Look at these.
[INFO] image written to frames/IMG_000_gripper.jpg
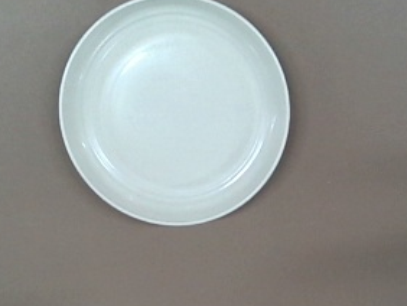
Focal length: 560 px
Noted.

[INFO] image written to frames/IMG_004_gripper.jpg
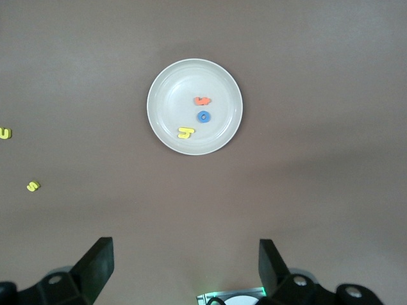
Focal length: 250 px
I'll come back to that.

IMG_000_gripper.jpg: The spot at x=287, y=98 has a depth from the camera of 19 inches.
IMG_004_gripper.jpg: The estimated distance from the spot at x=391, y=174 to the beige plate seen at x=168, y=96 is 21 inches.
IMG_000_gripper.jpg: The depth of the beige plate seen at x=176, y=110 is 20 inches.
